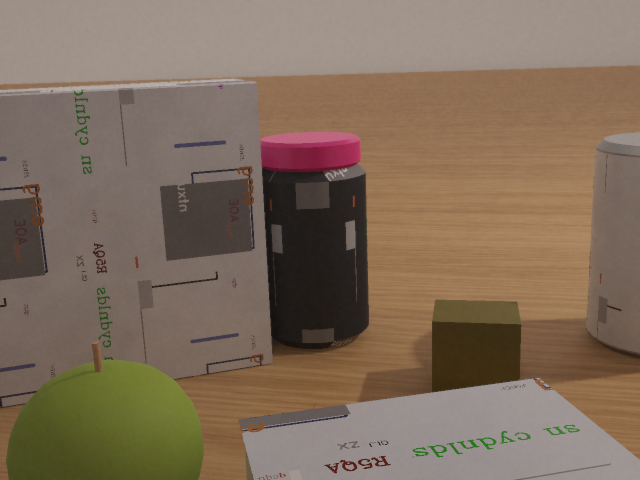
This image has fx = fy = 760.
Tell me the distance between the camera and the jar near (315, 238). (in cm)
40.2 centimeters
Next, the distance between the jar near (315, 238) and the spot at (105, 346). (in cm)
11.9 centimeters
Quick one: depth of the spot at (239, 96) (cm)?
36.8 centimeters
